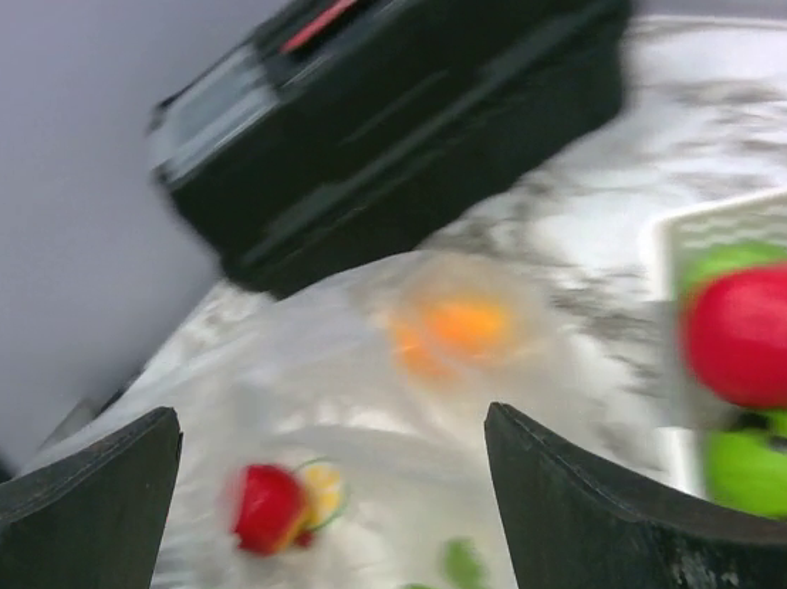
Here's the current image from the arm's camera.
[request] Which way should the camera pan to push the basket at (766, 216) out of the frame as quickly as possible: left or right?
[reply] Left.
[request] To centre the basket at (766, 216), which direction would be counterproductive to pan, left or right?
[reply] Left.
